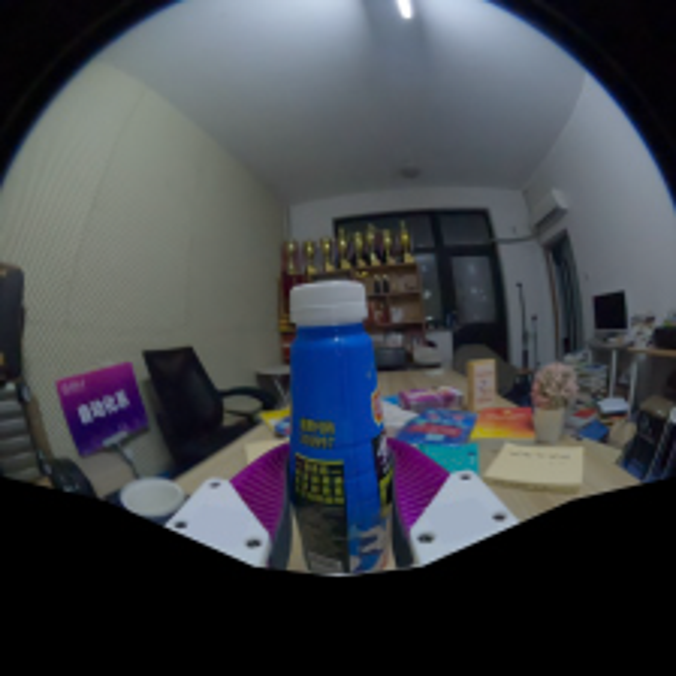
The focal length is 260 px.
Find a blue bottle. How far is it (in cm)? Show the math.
Location: (333, 424)
Endpoints: (290, 429), (378, 425)
Span in pixels = sqrt((378 - 290)**2 + (429 - 425)**2) = 88 px
True span ~ 3.5 cm
Distance = focal length * true span / span in pixels = 260 * 3.5 / 88 = 10.3 cm
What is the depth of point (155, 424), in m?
1.394
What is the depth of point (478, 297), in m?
3.145
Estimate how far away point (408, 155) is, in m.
2.459
